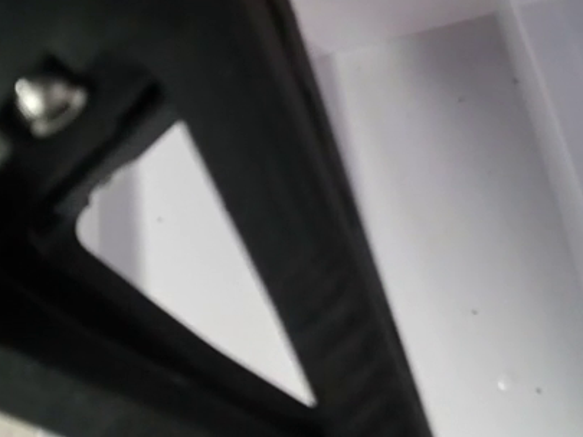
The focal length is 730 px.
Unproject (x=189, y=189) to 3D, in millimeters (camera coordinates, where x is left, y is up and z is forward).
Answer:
(37, 11, 261)

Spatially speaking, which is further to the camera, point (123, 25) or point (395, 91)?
point (395, 91)

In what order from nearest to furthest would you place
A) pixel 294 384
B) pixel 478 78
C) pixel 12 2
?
pixel 12 2
pixel 294 384
pixel 478 78

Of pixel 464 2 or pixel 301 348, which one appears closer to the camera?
pixel 301 348

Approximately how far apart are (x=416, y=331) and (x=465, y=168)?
2.22 inches

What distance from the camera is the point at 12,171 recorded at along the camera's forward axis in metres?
0.076

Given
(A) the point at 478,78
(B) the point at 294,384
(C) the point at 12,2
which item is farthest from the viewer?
(A) the point at 478,78

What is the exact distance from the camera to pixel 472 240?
22.6 cm

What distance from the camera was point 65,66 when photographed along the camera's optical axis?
6.6 cm

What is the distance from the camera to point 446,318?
0.218 m

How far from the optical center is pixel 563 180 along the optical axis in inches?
8.67

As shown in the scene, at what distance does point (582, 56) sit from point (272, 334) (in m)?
0.141

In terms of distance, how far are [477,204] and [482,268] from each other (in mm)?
21

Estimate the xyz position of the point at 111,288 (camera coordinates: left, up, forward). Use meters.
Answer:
(0.025, -0.010, 0.100)

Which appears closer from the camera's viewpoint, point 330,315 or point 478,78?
point 330,315

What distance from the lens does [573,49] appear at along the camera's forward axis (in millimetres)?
242

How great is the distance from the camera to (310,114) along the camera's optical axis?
3.44 inches

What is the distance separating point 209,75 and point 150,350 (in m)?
0.042

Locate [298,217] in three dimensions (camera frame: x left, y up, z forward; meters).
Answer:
(-0.001, 0.000, 0.071)

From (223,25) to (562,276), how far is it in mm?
177

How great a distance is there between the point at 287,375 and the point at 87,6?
177mm

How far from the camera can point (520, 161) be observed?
0.232 m

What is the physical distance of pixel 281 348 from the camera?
22.9cm
